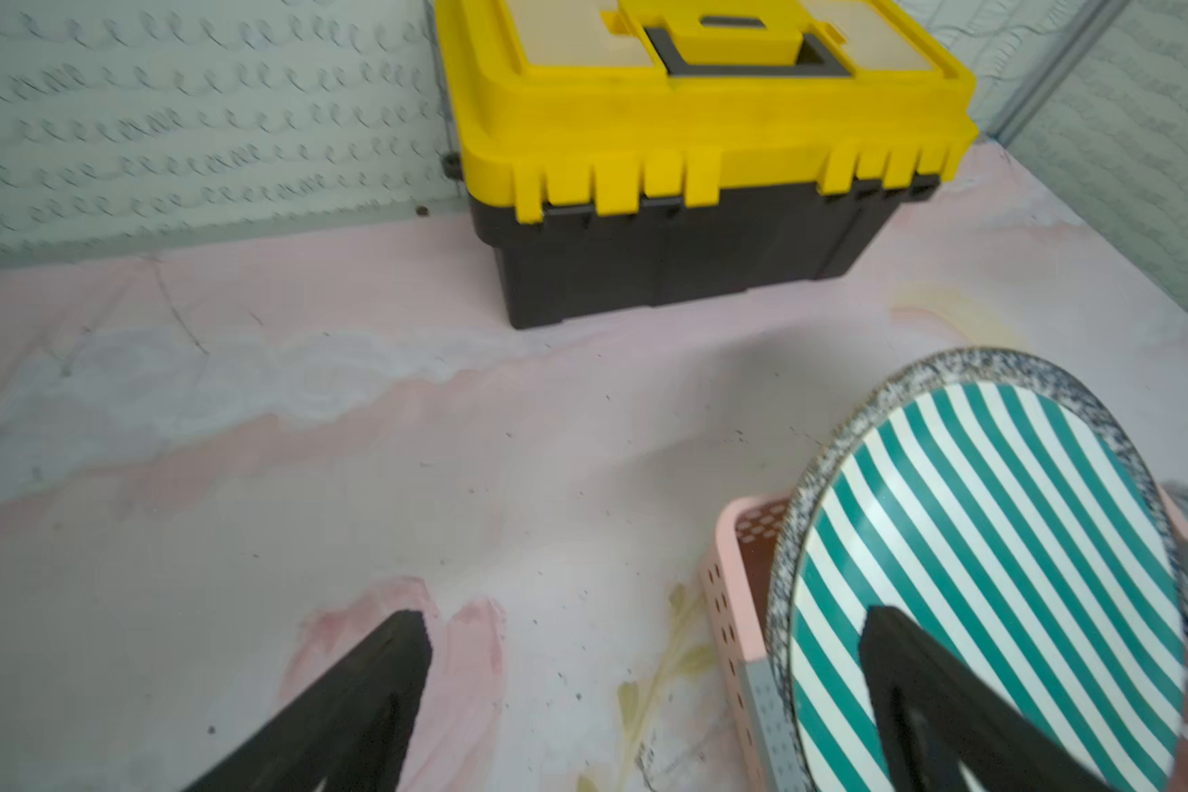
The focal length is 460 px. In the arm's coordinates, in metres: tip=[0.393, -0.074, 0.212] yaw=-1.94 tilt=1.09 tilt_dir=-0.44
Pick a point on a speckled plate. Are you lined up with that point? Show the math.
Speckled plate: pixel (978, 508)
Spot straight below the gripper: (599, 692)
Gap right in the picture ≈ 0.202 m
Gap up in the picture ≈ 0.077 m
Picture right, in the arm's axes = (cos(yaw), sin(yaw)) = (cos(-1.94), sin(-1.94)) = (-0.361, -0.933)
Picture up, in the arm's axes = (-sin(yaw), cos(yaw)) = (0.933, -0.361)
Move = gap right × picture right + gap up × picture up = 0.202 × (-0.361, -0.933) + 0.077 × (0.933, -0.361) = (-0.001, -0.216) m
Target = tip + move = (0.393, -0.074) + (-0.001, -0.216) = (0.392, -0.290) m
Length of the move = √((-0.001)² + (-0.216)²) = 0.216 m
Lined up (within 0.02 m)? 0.216 ≥ 0.02, so no
